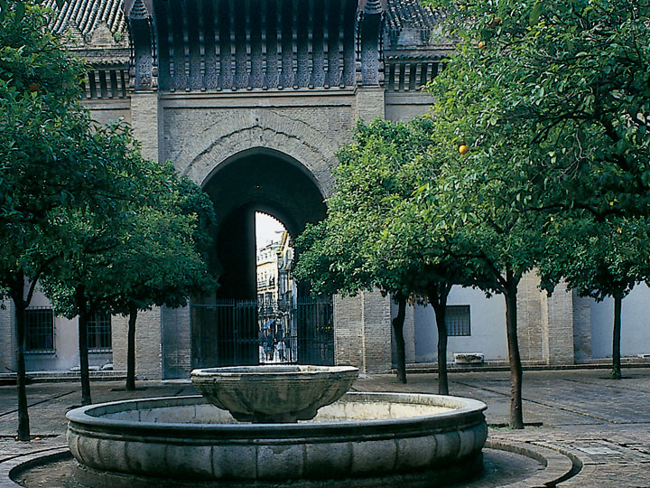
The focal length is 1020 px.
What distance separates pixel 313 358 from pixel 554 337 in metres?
7.40

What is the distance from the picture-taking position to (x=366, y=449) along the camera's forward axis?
27.2 feet

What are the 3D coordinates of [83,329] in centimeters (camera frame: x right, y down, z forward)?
(-499, 177, 2086)

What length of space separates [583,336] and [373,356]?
719cm

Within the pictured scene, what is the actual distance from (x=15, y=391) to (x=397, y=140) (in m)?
11.2

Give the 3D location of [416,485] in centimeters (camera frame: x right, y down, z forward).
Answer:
(77, 203, 861)

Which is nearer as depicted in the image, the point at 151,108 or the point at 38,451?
the point at 38,451

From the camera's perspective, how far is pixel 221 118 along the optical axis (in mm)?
28724

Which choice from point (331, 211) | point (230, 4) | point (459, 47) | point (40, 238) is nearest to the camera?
point (459, 47)

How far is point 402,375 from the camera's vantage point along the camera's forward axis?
24.4 meters

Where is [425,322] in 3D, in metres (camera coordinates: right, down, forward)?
(3.02, 2.35, 30.94)

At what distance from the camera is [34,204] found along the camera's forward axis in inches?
356

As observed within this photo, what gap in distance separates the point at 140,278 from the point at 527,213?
12.7 meters

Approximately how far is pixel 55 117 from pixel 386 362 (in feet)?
63.7

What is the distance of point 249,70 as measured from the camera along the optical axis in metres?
28.6

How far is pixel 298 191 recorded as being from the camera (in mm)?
33098

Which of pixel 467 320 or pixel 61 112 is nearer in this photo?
pixel 61 112

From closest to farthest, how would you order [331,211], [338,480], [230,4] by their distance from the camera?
[338,480], [331,211], [230,4]

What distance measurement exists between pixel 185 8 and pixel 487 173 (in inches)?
816

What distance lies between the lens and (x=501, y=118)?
330 inches

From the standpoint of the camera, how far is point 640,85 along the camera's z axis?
773 cm

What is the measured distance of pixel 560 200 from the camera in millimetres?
8585

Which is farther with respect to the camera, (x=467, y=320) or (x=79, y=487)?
(x=467, y=320)
